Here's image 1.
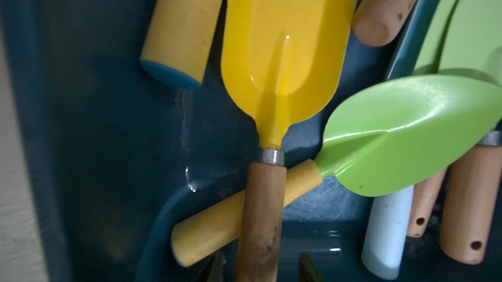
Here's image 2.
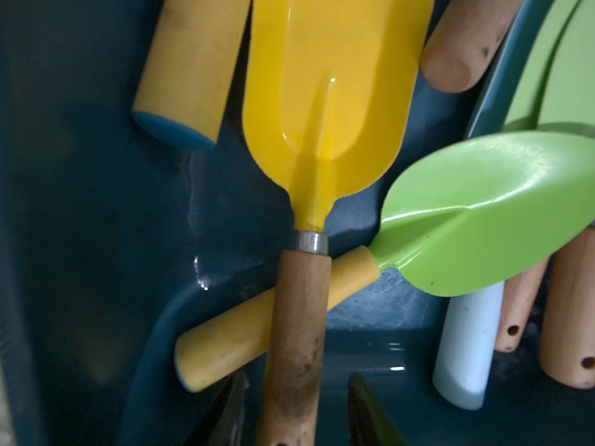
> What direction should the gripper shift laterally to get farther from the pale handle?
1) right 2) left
2
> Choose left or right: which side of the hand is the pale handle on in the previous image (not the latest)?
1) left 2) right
2
